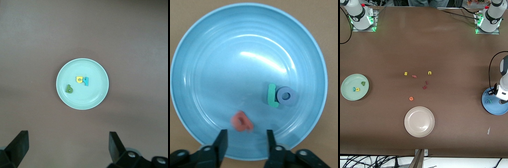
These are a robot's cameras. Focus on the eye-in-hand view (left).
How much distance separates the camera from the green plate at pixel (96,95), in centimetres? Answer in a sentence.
The distance between the lens and the green plate at pixel (96,95) is 54.3 cm.
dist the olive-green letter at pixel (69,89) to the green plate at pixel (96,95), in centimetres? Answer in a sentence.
The distance from the olive-green letter at pixel (69,89) to the green plate at pixel (96,95) is 10.9 cm.
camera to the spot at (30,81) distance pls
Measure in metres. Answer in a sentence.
The distance between the lens and the spot at (30,81) is 0.533 m.
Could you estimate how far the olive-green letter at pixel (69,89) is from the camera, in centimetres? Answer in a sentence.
From where the picture was taken, the olive-green letter at pixel (69,89) is about 53.7 cm away.
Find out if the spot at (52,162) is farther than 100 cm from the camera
No.
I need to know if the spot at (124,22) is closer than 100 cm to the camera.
Yes.
